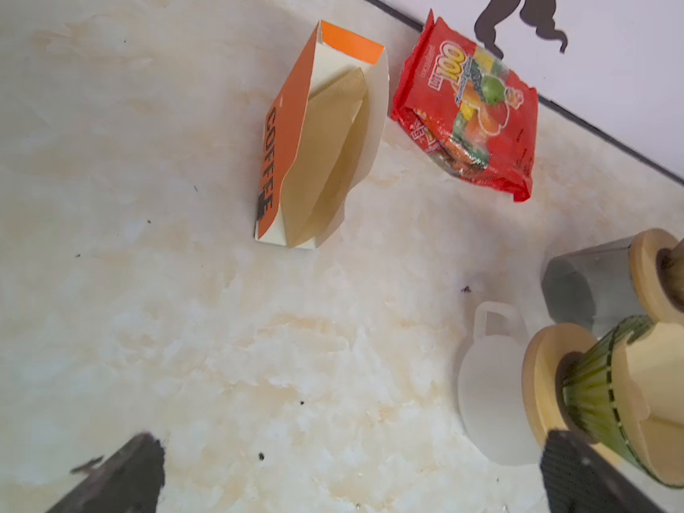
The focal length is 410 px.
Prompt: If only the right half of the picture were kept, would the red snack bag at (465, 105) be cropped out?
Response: no

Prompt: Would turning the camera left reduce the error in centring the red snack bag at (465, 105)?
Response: no

